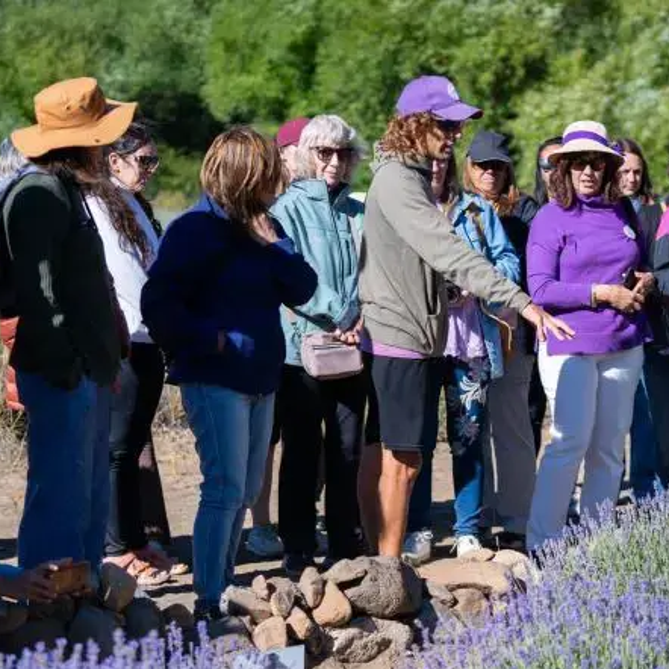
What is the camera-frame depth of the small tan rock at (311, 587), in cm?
634.4
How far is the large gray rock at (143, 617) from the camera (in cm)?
585.5
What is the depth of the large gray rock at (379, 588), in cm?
641.8
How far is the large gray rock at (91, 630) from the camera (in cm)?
560.2
